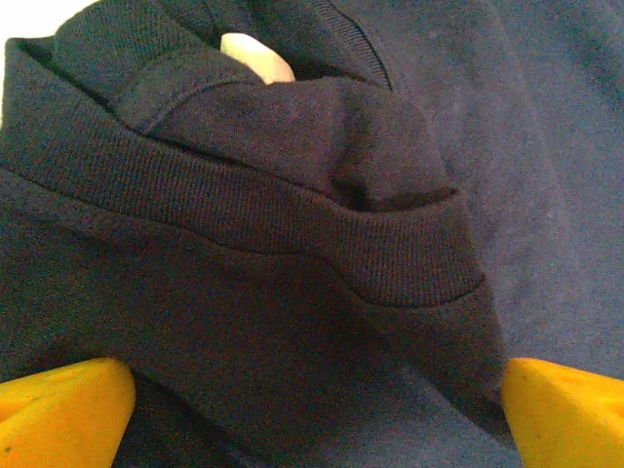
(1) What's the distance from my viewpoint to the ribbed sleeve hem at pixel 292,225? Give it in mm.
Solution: The depth is 97mm.
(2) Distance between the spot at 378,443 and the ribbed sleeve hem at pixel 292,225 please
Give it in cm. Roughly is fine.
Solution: The distance is about 7cm.
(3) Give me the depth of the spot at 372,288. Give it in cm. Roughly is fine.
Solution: About 10cm from the camera.
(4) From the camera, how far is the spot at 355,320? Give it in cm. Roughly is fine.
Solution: Approximately 11cm.
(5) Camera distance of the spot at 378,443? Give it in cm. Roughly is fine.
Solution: The camera is 11cm from the spot at 378,443.
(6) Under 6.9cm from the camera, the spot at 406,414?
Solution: nope
